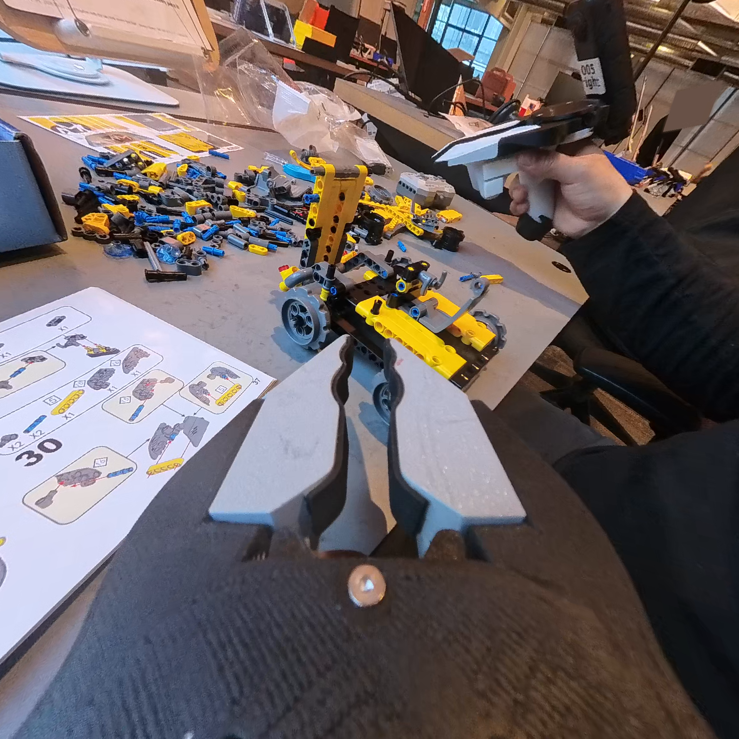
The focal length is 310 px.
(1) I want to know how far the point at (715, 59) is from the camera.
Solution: 469.8 centimetres
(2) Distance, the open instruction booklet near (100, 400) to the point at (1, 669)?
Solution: 9.2 centimetres
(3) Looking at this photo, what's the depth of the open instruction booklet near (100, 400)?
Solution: 14.2 centimetres
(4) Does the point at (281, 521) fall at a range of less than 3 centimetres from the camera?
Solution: Nope
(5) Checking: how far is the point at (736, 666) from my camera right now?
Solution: 12.1 centimetres
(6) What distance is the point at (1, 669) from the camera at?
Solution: 8.5 centimetres
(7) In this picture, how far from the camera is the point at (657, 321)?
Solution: 31.9 centimetres
